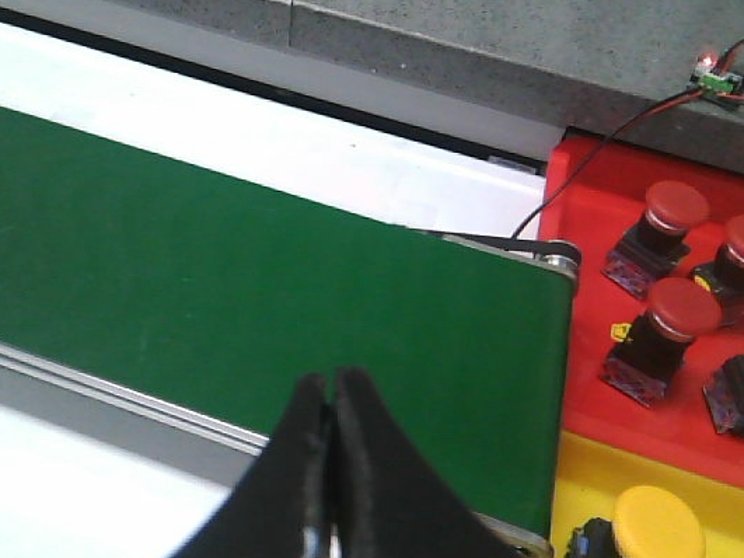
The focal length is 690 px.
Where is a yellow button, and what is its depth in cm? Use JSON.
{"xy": [659, 534], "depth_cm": 28.4}
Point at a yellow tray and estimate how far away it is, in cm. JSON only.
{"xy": [740, 519], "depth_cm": 35.7}
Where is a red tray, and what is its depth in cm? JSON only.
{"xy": [600, 205], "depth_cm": 52.6}
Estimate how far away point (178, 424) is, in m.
0.317
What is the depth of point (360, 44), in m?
0.508
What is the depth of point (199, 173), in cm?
41.4
